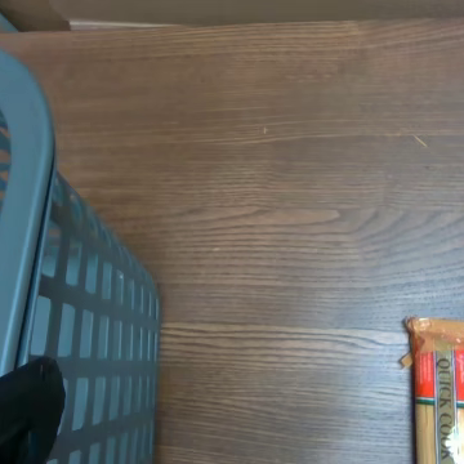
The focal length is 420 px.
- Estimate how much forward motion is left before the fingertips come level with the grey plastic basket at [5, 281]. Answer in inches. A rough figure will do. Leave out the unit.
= 2
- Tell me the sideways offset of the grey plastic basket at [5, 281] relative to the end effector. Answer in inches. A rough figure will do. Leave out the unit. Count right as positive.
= -4
